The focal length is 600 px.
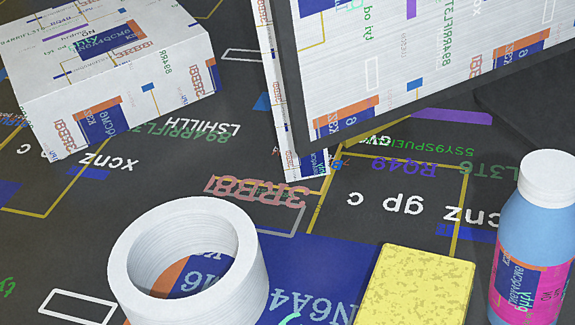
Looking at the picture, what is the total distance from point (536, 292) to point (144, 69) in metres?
0.388

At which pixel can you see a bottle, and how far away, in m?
[535,243], 0.311 m

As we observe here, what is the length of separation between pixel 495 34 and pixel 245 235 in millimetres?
216

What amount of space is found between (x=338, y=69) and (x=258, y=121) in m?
0.214

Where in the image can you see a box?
[104,68]

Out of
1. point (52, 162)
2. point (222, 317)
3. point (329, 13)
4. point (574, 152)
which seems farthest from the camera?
point (52, 162)

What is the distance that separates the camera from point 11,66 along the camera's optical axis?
1.881 ft

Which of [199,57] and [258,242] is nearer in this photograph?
[258,242]

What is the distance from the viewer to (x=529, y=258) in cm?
31.9

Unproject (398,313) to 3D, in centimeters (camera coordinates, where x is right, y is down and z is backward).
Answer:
(6.7, 9.2, -36.4)

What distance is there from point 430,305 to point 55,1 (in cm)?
69.5

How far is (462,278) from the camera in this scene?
377 millimetres

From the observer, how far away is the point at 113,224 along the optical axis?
49.5 centimetres

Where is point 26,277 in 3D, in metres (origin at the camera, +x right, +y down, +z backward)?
(-0.203, 0.089, -0.465)

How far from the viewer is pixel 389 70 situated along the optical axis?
38.3cm

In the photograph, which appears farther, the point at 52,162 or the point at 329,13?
the point at 52,162

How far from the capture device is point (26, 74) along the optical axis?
1.830 feet

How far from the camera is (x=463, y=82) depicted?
0.418m

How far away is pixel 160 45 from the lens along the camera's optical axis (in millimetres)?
564
